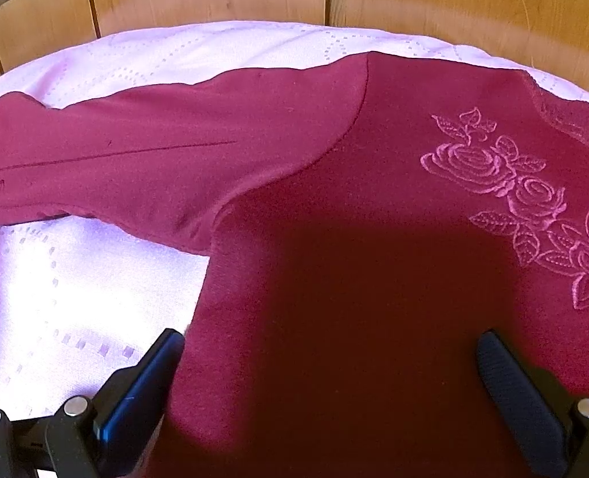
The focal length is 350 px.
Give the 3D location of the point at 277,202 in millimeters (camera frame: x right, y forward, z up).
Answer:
(-6, 123, 13)

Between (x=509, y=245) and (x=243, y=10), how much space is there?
1.331 feet

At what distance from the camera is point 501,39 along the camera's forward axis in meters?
0.301

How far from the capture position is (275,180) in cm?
13.0

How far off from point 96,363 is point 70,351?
0.012 meters

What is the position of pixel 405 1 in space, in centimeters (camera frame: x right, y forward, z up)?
(11.5, 31.0, 26.2)

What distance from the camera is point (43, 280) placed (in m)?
0.116

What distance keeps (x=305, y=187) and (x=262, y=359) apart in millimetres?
64

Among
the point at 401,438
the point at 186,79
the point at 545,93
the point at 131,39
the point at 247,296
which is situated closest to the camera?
the point at 401,438

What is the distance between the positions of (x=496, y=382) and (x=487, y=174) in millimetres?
96

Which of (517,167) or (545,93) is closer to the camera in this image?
(517,167)

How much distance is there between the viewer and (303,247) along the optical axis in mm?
113

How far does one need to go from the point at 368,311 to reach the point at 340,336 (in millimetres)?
12

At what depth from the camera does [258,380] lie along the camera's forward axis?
89 mm

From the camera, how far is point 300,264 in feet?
0.359

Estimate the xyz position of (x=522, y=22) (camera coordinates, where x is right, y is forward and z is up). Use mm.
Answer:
(244, 274, 241)

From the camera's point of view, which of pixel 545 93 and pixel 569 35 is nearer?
pixel 545 93

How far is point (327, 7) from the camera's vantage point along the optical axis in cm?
34.2

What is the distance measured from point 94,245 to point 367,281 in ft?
0.350

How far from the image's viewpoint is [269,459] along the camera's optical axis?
76mm

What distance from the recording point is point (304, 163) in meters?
0.138

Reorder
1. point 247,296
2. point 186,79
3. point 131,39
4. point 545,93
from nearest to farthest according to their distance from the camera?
point 247,296 < point 545,93 < point 186,79 < point 131,39
